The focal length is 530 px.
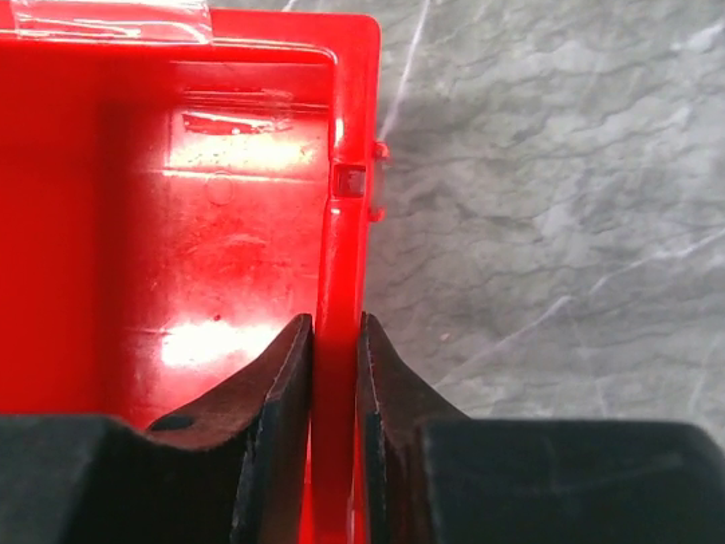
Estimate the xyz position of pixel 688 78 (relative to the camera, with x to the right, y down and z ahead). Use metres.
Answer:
(0.113, -0.067, 0.180)

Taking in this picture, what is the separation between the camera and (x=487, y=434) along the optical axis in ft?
0.109

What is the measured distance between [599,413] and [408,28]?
0.519 ft

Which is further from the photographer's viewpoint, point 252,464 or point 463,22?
point 463,22

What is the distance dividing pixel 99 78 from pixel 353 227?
3.80 inches

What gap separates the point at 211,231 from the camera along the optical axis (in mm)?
196

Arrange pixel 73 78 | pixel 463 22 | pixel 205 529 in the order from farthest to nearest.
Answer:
pixel 463 22
pixel 73 78
pixel 205 529

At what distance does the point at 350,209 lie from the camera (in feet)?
0.408

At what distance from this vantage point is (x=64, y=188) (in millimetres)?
183

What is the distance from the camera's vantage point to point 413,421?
0.077 m

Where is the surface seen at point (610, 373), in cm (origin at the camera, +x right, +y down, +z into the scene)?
(9.2, 3.8, 19.7)

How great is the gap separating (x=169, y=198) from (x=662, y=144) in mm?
179

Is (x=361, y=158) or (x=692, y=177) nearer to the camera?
(x=361, y=158)

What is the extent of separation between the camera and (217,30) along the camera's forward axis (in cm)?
12.2

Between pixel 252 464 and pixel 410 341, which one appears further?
pixel 410 341

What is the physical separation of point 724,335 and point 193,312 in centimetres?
19.7

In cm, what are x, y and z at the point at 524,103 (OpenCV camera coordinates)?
(5.7, -6.0, 18.5)

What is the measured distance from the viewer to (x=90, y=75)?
15.3 centimetres

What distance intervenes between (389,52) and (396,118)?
2.3 cm

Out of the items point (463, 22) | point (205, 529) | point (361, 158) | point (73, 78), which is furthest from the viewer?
point (463, 22)

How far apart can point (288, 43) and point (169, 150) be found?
0.086 m

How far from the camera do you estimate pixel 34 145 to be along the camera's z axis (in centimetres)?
16.8

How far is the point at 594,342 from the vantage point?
196 millimetres
